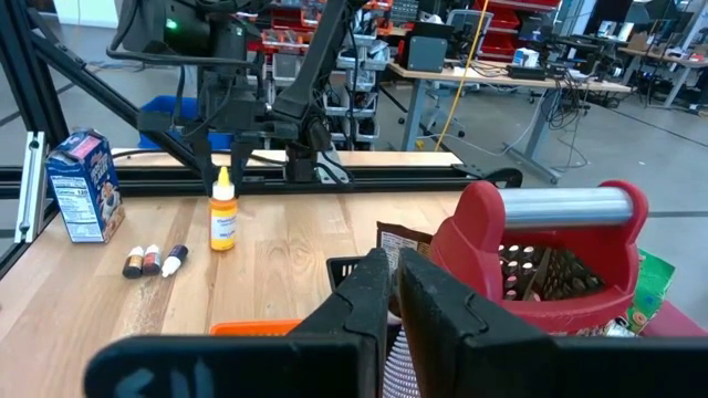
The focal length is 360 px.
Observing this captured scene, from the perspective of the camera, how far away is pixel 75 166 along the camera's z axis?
1.333ft

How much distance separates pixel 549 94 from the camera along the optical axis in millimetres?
2686

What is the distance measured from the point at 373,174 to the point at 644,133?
193.47 inches

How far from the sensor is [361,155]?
0.78 meters

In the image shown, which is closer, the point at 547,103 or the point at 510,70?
the point at 510,70

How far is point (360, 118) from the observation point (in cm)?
228.5

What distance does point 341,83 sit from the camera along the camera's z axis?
7.065ft

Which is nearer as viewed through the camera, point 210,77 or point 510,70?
point 210,77

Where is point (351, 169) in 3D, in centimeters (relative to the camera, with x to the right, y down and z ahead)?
(-0.8, -6.4, 69.8)

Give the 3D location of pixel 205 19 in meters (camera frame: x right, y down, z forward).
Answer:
(-0.160, -0.195, 0.379)

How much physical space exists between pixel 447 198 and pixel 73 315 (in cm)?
58.1

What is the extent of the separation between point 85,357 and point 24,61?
371mm

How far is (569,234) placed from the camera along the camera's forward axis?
9.81 inches

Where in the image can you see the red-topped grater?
(539, 239)

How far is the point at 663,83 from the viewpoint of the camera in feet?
16.96

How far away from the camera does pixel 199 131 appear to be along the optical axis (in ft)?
1.33

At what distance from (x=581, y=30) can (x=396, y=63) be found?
3.12m

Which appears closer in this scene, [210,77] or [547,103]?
[210,77]
